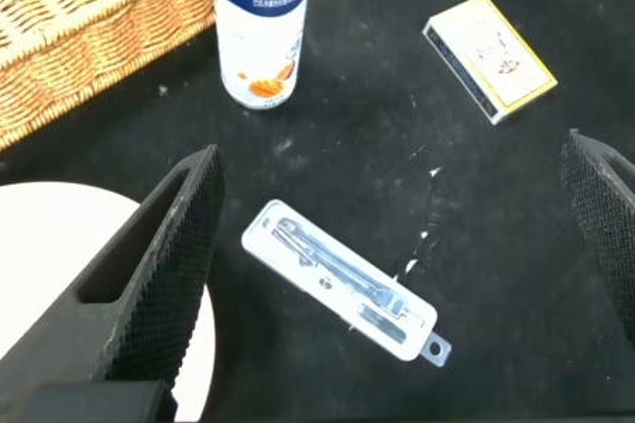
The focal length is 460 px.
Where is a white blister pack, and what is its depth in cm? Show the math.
Pixel: (284, 240)
Endpoints: (254, 220), (448, 355)
Span in the image = √((448 − 254)² + (355 − 220)²) = 236 px
Actual span ≈ 14.4 cm
Distance from the camera = focal length × actual span ÷ span in the image = 460 × 14.4 ÷ 236 = 28.1 cm
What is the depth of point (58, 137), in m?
0.282
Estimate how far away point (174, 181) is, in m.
0.101
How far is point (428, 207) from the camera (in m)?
0.314
